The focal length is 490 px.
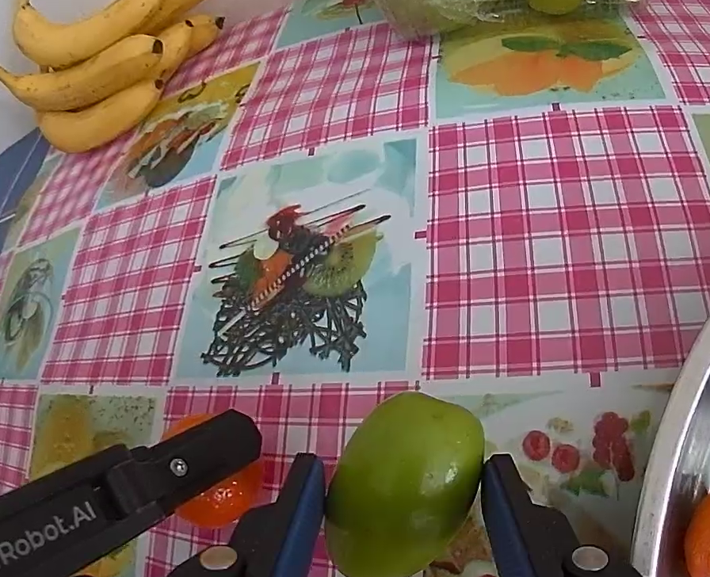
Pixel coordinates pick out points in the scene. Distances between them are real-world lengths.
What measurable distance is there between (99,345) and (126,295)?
0.108 ft

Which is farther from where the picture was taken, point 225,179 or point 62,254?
point 62,254

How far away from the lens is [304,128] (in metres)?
0.259

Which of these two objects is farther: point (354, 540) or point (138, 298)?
point (138, 298)

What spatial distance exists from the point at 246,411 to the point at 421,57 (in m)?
0.212

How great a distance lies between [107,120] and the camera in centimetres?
34.6

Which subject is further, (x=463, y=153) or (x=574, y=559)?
(x=463, y=153)

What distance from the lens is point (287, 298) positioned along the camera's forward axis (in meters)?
0.211

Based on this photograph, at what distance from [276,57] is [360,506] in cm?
31.4

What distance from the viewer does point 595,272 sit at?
0.163 meters

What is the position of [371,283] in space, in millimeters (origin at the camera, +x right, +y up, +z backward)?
(7, 2, -198)

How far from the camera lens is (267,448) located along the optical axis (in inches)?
7.15

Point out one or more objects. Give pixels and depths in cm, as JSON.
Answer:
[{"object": "large green fruit", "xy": [403, 485], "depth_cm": 10.2}]

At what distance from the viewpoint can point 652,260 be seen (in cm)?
15.6

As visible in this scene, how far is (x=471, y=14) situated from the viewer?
0.239m

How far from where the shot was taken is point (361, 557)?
10.4 centimetres

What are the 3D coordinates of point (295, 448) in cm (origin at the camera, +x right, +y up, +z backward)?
(-2.3, -6.0, -17.7)

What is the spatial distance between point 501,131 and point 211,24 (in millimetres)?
287
